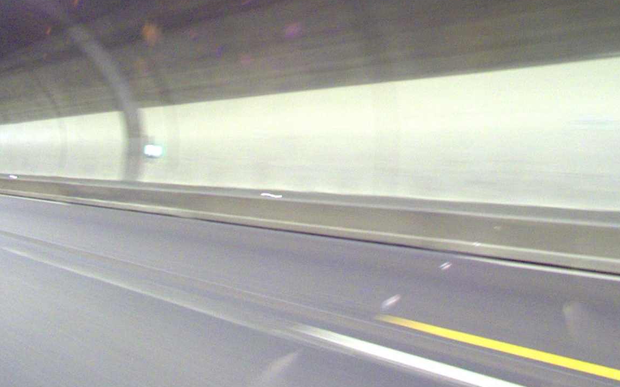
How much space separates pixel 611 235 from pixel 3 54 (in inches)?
1095

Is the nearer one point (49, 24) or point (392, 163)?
point (392, 163)

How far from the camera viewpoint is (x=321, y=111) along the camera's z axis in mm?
15723

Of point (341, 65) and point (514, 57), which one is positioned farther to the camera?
point (341, 65)

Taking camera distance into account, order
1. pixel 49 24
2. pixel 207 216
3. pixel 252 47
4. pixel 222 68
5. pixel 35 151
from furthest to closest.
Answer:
pixel 35 151 → pixel 49 24 → pixel 222 68 → pixel 252 47 → pixel 207 216

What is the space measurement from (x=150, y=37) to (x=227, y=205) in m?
10.7

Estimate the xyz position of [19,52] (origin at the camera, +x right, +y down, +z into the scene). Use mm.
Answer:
(-13737, -6486, 24819)

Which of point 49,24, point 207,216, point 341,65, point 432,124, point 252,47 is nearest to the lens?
point 207,216

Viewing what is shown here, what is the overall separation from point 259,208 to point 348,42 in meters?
6.19

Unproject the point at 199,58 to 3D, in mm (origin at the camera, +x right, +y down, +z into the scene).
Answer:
(-3769, -4475, 18041)

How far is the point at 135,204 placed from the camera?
41.5ft

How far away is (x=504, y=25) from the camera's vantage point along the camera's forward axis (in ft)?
37.7

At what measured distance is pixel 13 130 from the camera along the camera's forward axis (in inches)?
1266

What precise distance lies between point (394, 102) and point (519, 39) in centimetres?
359

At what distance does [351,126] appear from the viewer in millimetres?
15103

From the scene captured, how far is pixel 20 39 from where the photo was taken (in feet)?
77.2

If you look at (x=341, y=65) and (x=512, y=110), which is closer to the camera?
(x=512, y=110)

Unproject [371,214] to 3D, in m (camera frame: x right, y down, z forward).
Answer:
(0.93, 0.31, 8.32)

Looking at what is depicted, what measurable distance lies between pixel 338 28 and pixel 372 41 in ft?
3.34

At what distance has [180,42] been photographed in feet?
59.2

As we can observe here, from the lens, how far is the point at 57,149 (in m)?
27.9

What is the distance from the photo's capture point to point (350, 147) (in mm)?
15139

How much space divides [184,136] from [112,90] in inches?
191
